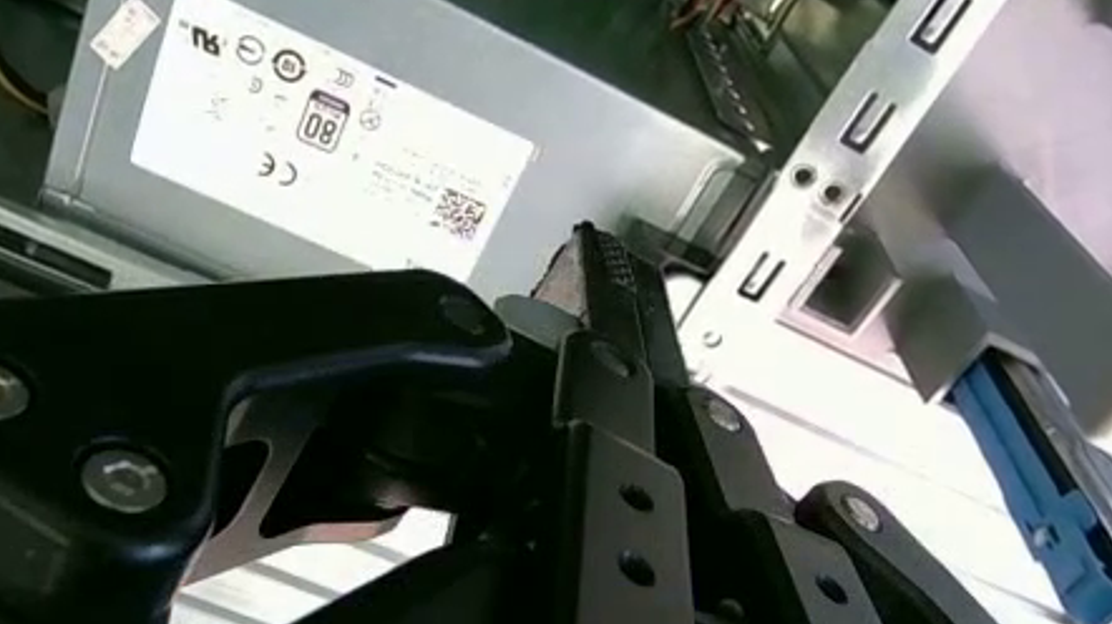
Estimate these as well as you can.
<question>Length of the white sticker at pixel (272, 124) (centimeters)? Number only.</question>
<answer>7.6</answer>
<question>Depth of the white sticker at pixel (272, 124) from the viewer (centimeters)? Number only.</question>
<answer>20.9</answer>
